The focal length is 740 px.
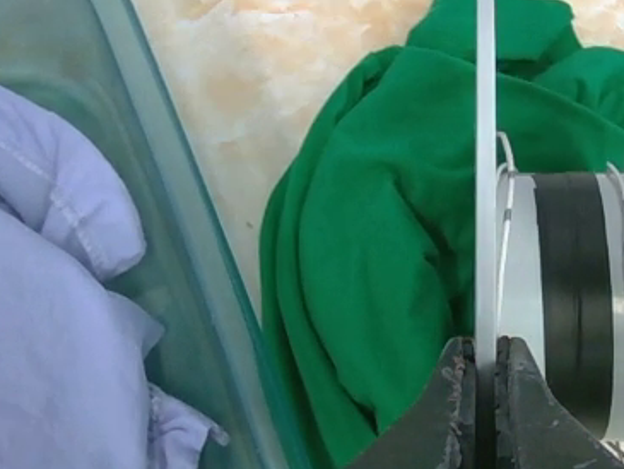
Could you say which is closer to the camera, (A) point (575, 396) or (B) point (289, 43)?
(A) point (575, 396)

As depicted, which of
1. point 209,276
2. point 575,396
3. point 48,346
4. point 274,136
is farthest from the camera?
point 274,136

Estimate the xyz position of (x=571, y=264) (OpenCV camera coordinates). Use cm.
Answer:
(6.6, 0.7, 18.0)

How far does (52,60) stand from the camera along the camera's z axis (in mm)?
394

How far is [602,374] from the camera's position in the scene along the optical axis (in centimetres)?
17.6

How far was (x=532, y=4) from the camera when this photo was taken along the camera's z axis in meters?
0.366

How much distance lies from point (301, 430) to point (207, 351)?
5.1 centimetres

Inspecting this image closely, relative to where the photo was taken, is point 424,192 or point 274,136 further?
point 274,136

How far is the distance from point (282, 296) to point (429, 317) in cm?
7.1

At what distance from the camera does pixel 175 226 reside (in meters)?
0.285

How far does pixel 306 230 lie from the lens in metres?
0.315

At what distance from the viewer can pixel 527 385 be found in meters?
0.108

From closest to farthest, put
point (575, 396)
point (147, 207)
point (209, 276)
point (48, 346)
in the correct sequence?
point (575, 396)
point (209, 276)
point (48, 346)
point (147, 207)

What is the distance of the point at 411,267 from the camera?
281 mm

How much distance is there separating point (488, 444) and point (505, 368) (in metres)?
0.026

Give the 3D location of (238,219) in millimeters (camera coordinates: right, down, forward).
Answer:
(-32, -7, 368)

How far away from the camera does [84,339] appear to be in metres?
0.303

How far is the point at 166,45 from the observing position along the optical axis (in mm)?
400

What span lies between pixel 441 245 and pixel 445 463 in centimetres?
22.7

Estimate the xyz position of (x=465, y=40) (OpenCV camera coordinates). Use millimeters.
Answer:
(73, -92, 347)

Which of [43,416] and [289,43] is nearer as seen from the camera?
[43,416]

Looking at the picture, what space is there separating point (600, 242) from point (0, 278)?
22.3 cm

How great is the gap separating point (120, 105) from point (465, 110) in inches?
5.47
